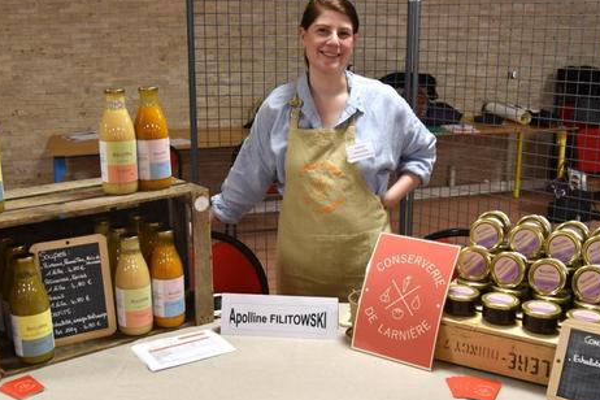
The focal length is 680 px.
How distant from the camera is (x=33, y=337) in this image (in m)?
1.39

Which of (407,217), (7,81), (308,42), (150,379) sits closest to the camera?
(150,379)

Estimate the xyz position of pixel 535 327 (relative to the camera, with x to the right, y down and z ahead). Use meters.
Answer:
(0.47, 0.25, 1.33)

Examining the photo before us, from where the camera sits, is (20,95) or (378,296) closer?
(378,296)

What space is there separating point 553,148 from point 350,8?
199 inches

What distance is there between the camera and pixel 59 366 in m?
1.44

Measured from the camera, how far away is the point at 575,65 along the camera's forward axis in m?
6.41

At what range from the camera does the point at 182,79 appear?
17.8ft

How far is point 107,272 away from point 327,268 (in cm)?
71

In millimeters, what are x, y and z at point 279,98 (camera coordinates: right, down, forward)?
(-59, -302, 2031)

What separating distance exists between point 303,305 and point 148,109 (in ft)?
1.85

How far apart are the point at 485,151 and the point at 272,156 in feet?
15.8

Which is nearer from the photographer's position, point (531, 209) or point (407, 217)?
point (407, 217)

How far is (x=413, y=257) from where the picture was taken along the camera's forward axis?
1458 mm

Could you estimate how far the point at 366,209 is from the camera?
2.00m

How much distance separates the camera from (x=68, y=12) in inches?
197

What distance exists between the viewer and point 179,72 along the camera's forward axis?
17.7ft

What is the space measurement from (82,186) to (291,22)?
168 inches

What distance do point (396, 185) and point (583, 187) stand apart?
0.91m

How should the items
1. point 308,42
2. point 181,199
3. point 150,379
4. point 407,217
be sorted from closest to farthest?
point 150,379 → point 181,199 → point 308,42 → point 407,217

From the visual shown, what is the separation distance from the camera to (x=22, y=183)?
5.20m

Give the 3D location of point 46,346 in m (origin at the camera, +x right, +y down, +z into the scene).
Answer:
(-0.53, 0.30, 1.42)

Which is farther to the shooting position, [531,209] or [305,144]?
[531,209]
